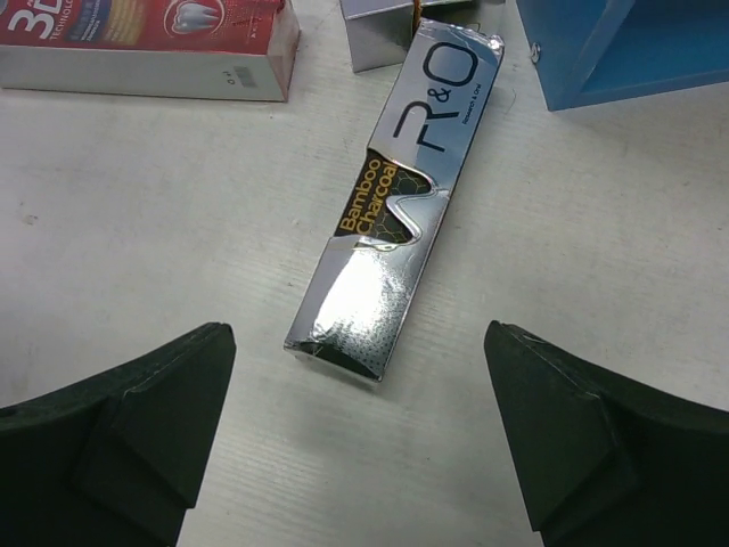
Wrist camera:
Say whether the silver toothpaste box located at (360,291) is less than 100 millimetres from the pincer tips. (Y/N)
Y
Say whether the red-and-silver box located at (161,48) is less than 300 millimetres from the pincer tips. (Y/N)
Y
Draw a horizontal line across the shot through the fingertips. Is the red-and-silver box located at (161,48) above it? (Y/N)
Y
